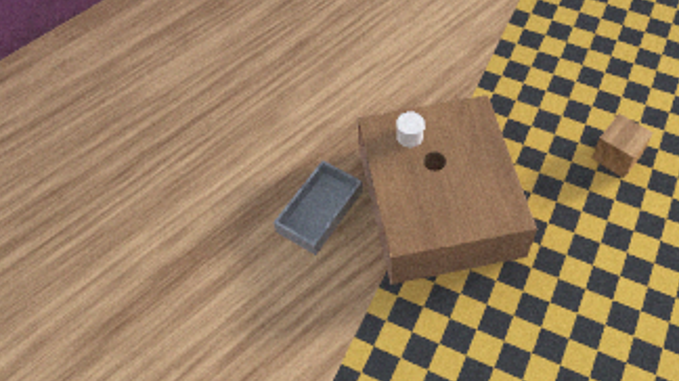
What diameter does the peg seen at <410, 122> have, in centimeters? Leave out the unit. 2.0
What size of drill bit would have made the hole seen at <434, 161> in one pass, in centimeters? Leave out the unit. 1.7
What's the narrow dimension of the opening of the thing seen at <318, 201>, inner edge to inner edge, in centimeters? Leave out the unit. 3.3
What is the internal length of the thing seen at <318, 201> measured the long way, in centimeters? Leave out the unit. 6.1
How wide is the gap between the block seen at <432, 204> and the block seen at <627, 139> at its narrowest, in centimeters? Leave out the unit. 7.8
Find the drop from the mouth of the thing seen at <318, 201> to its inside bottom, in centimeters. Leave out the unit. 1.4
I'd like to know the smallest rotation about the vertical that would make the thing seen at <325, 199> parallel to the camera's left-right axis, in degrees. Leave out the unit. 56
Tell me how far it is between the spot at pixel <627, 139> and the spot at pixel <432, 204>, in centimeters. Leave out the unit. 17.0
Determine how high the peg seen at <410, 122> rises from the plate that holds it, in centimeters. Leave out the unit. 1.7
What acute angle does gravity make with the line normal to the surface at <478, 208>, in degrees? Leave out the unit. 0
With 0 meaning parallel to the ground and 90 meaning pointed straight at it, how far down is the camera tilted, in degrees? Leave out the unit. 60
